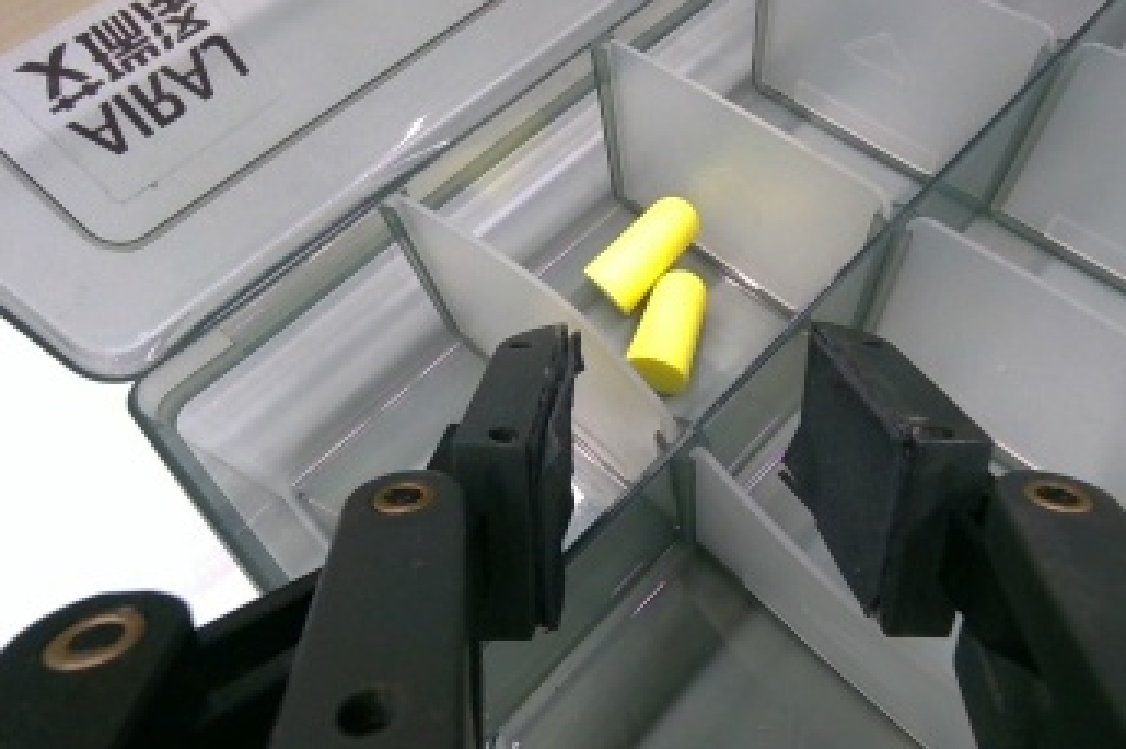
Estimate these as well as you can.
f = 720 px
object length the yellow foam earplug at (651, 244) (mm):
25
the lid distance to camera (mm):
193
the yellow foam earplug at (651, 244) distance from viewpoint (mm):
139
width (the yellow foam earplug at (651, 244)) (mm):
11
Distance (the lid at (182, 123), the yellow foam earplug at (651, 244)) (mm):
145
